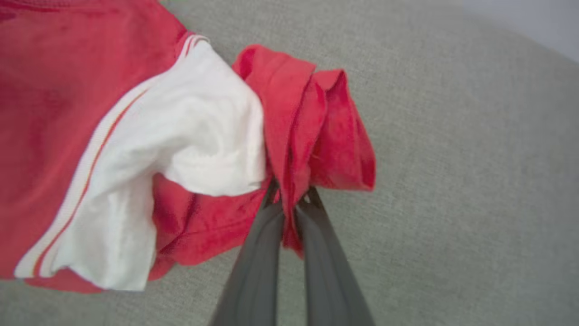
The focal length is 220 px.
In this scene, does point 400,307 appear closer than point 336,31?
Yes

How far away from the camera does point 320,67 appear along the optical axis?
16.9 centimetres

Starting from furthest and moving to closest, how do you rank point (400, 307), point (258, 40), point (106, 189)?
1. point (258, 40)
2. point (400, 307)
3. point (106, 189)

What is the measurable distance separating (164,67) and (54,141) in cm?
8.4

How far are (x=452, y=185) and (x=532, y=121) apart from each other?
0.108 meters

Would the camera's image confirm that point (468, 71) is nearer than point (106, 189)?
No

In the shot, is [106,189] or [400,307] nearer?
[106,189]

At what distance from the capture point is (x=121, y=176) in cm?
9.6

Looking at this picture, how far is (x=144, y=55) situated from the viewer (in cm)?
14.8

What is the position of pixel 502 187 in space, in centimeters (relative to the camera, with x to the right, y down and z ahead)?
(16.8, 2.1, 16.5)

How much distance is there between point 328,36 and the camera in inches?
6.96

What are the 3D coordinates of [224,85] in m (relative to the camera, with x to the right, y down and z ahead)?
(-0.028, -0.033, 0.097)

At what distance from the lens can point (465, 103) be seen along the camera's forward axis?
0.177 metres

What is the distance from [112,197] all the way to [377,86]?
0.182m

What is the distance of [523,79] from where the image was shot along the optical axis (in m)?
0.193

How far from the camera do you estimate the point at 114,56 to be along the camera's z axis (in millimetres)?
146

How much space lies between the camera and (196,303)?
0.442ft

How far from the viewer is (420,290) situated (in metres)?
0.145

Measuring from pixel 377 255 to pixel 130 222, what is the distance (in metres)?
0.146

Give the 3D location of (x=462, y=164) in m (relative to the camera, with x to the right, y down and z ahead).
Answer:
(0.133, 0.003, 0.165)

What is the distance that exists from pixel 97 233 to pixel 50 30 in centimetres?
16.6

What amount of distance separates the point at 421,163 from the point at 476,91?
0.089m

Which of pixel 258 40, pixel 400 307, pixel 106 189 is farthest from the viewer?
pixel 258 40
